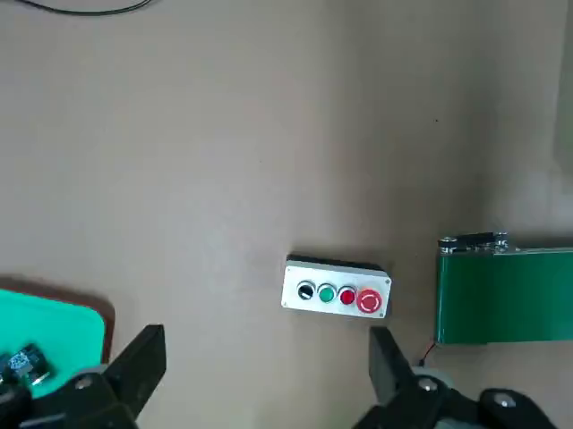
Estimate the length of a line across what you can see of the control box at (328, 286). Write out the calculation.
Actual size ≈ 16.8 cm
Edge pixels: (284, 281), (388, 293)
Size in the image = √((388 - 284)² + (293 - 281)²) = 105 px
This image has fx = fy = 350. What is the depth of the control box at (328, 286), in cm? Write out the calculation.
Depth = focal length × actual size / size in the image = 350 × 16.8 / 105 = 56.0 cm
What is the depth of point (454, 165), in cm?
58.8
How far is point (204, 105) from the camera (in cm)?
57.4
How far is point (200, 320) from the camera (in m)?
0.640
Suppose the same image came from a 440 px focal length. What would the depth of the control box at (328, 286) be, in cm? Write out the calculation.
Depth = focal length × actual size / size in the image = 440 × 16.8 / 105 = 70.4 cm
